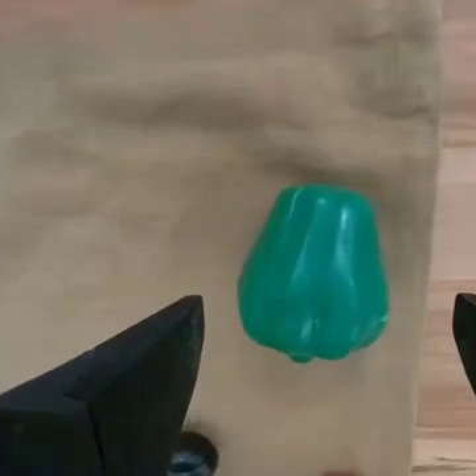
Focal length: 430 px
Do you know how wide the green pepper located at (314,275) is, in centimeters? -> 4.7 centimeters
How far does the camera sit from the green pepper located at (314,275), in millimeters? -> 132 millimeters
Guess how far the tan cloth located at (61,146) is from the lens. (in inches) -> 6.0 inches
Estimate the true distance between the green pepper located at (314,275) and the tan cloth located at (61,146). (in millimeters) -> 102 millimeters
